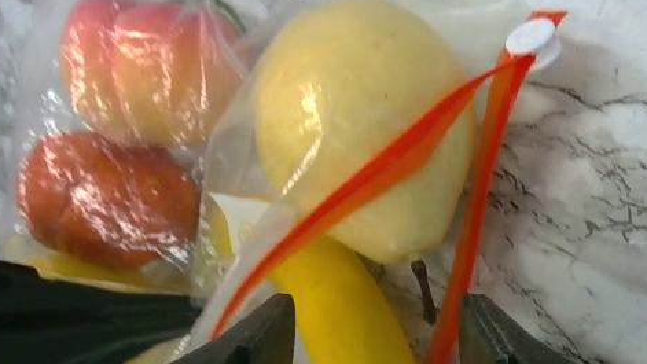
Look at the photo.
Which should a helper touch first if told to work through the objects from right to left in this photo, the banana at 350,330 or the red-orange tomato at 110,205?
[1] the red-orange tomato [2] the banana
[2]
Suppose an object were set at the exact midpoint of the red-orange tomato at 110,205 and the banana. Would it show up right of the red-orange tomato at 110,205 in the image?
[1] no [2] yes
[2]
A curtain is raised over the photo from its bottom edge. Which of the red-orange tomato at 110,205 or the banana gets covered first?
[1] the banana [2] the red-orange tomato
[1]
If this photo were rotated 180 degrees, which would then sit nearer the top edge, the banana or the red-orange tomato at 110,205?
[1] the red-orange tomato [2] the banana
[2]
